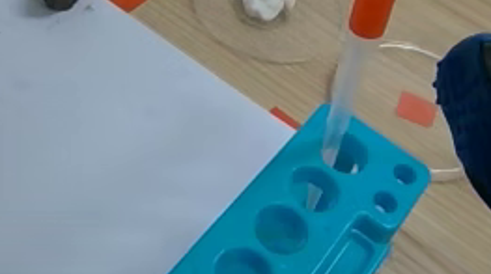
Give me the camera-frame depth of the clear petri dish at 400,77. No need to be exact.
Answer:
41 cm
